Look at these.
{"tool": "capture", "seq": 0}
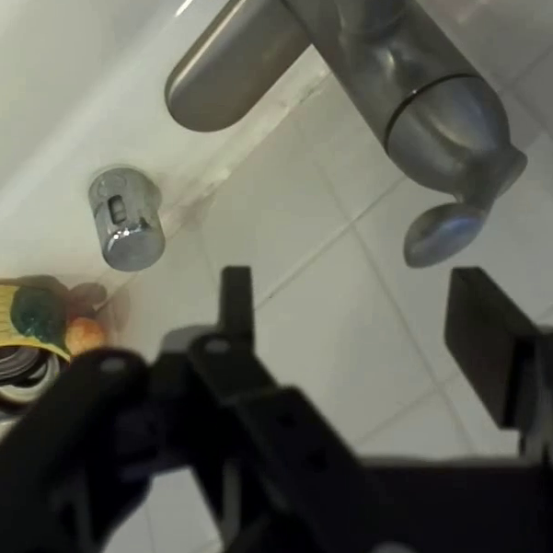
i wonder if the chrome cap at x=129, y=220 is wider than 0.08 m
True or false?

False

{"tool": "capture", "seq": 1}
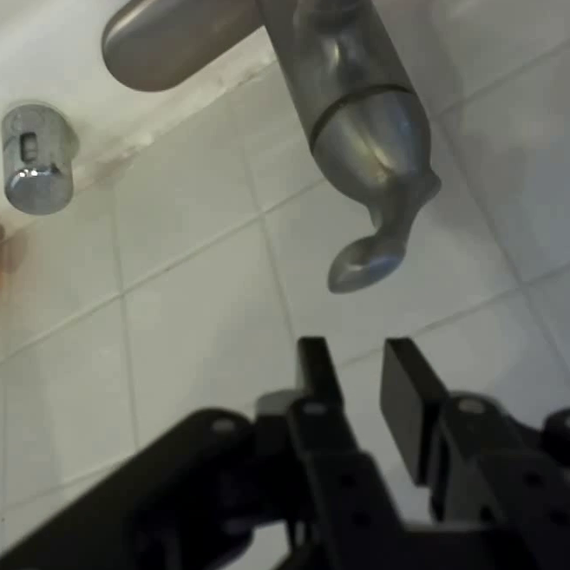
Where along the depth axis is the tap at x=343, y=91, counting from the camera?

It's 0.27 m away.

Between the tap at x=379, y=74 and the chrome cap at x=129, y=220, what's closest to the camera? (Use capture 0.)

Looks like the tap.

